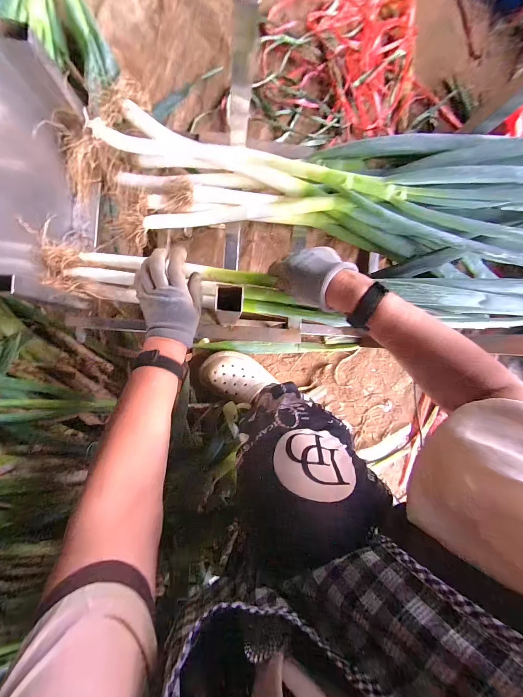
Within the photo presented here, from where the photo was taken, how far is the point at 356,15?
661mm

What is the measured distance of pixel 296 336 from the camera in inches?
19.80

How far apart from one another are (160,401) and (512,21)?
3.879 ft

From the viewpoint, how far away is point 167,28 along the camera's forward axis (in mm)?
632

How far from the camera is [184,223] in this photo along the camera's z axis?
1.499ft

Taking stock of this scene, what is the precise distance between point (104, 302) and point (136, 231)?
0.269 metres

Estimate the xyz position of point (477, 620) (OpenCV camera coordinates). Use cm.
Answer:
(10.1, 12.8, 13.2)

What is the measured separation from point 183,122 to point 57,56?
263 mm

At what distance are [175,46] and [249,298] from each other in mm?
661

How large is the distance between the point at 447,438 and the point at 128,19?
1001 mm

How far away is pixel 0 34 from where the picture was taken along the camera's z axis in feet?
0.992

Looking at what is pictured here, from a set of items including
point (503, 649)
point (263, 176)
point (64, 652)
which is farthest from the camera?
point (263, 176)

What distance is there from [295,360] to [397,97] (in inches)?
27.60

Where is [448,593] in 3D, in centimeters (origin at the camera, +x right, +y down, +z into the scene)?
(9.6, 12.5, 14.4)

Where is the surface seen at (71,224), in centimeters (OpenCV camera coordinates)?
(-31.1, -20.4, 45.7)

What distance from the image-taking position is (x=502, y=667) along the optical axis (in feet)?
0.389

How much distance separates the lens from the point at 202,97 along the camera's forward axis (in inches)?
25.67

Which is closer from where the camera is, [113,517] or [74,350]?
[113,517]

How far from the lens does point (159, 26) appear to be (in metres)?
0.628

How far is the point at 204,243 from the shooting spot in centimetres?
66.7

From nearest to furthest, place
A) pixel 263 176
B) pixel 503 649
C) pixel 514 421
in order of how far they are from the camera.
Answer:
pixel 503 649 < pixel 514 421 < pixel 263 176

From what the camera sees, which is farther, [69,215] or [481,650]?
[69,215]

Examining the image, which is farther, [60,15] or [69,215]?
[60,15]
